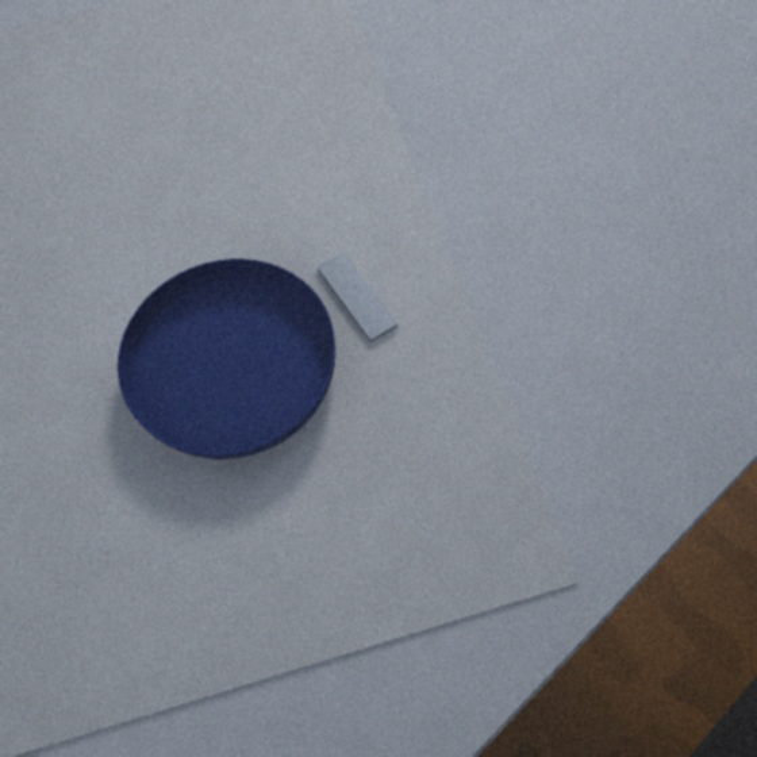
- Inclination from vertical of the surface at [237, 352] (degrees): 90
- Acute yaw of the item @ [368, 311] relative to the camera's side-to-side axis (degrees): 57
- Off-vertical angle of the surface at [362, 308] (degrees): 90
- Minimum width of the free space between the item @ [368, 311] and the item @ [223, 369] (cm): 1.6
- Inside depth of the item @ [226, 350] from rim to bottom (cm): 1.6
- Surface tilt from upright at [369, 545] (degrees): 90
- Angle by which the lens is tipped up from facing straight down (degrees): 24
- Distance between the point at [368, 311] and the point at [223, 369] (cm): 9.4
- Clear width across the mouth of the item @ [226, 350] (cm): 12.3
